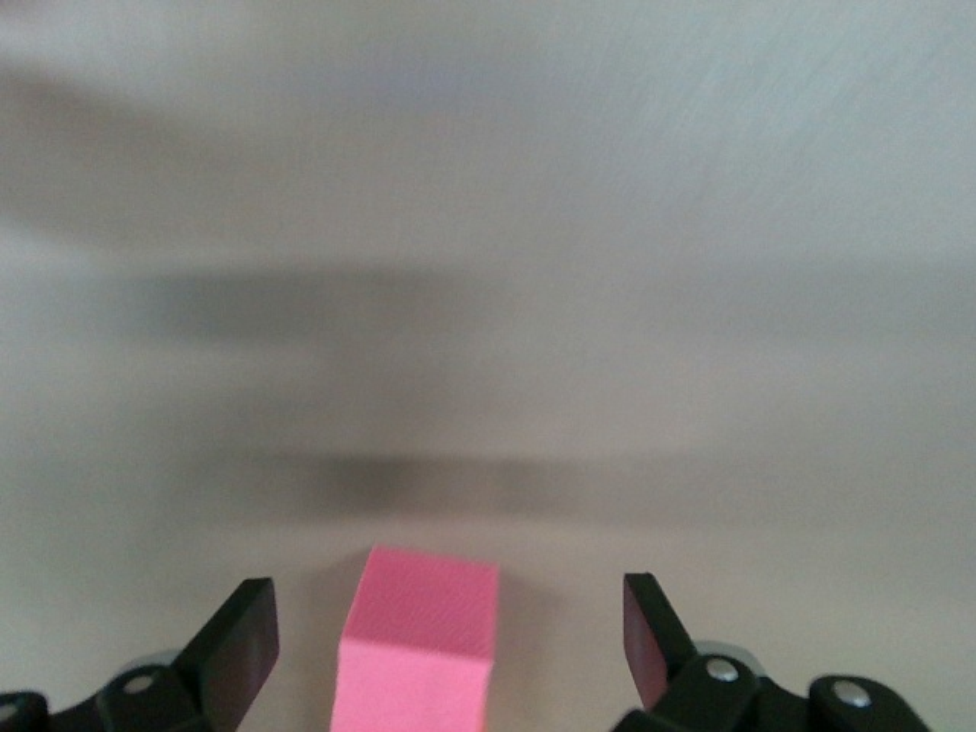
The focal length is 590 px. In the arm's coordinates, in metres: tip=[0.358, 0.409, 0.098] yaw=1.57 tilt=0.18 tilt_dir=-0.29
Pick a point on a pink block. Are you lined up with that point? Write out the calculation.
Pink block: pixel (418, 633)
Going straight down, the gripper lands at: (476, 440)
Gap right in the picture ≈ -0.018 m
Gap up in the picture ≈ -0.052 m
Picture right, in the arm's axes = (cos(yaw), sin(yaw)) = (cos(1.57), sin(1.57)) = (0.001, 1.000)
Picture up, in the arm's axes = (-sin(yaw), cos(yaw)) = (-1.000, 0.001)
Move = gap right × picture right + gap up × picture up = -0.018 × (0.001, 1.000) + (-0.052) × (-1.000, 0.001) = (0.052, -0.018) m
Goal = tip + move = (0.358, 0.409) + (0.052, -0.018) = (0.410, 0.391) m
Length of the move = √(0.052² + (-0.018)²) = 0.055 m
Lined up (within 0.02 m)? 0.055 ≥ 0.02, so no
